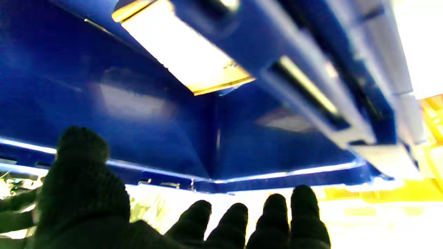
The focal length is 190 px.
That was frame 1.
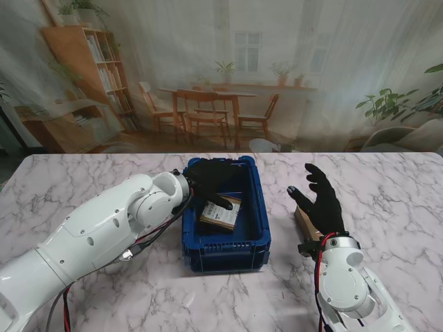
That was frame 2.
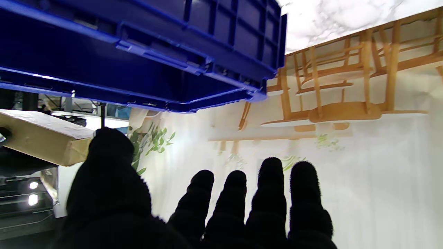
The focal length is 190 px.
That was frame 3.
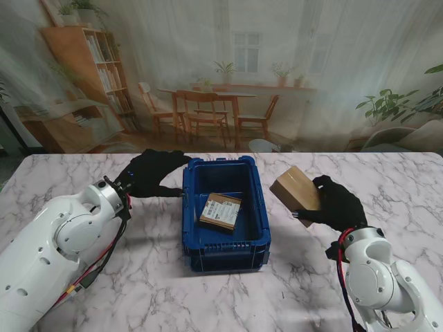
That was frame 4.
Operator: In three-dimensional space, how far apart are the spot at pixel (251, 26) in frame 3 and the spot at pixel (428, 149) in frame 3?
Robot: 0.553 meters
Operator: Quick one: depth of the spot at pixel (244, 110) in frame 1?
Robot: 0.240 meters
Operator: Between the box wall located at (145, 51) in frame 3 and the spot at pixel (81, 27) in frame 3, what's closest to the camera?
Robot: The spot at pixel (81, 27) in frame 3
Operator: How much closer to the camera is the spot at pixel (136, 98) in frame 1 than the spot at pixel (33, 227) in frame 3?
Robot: 3.070 meters
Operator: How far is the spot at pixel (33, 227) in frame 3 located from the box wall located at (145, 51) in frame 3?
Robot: 4.811 meters
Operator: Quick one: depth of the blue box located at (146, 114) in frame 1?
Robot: 0.204 meters
